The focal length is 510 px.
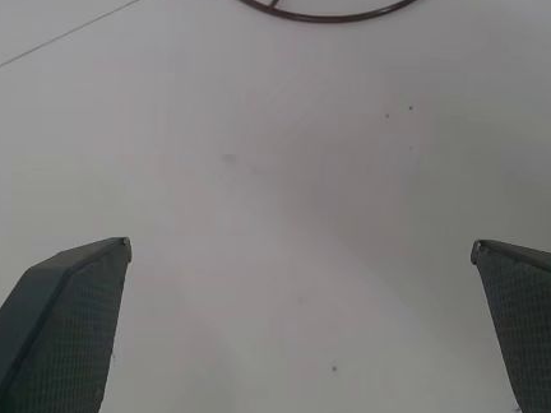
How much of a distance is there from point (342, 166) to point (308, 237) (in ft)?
0.132

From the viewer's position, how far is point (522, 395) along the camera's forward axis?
8.4 cm

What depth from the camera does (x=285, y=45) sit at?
0.888 feet

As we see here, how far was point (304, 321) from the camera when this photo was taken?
7.81 inches

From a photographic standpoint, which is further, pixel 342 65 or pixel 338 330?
pixel 342 65

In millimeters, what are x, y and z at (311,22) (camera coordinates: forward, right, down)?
(278, 20, -101)

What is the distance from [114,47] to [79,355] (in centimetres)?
23.6

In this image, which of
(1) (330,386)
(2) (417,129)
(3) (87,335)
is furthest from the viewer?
(2) (417,129)

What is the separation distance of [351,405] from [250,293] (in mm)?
57

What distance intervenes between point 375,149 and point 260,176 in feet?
0.182

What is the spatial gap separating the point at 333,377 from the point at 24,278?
13.9 centimetres

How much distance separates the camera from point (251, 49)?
0.270 meters

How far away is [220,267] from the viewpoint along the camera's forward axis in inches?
8.28

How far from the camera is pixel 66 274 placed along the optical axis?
0.073 metres

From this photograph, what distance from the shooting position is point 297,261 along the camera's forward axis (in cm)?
21.1

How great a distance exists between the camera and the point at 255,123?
0.248m

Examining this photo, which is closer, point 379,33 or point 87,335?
point 87,335

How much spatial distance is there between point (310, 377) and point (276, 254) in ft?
0.172

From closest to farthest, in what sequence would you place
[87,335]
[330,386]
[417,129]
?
[87,335]
[330,386]
[417,129]

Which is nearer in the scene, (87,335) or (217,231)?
(87,335)

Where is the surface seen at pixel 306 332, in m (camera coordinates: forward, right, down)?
(0.196, 0.012, 0.049)

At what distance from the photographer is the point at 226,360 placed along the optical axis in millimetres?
190

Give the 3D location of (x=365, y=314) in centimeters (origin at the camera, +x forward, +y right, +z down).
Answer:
(19.9, 3.5, 4.3)
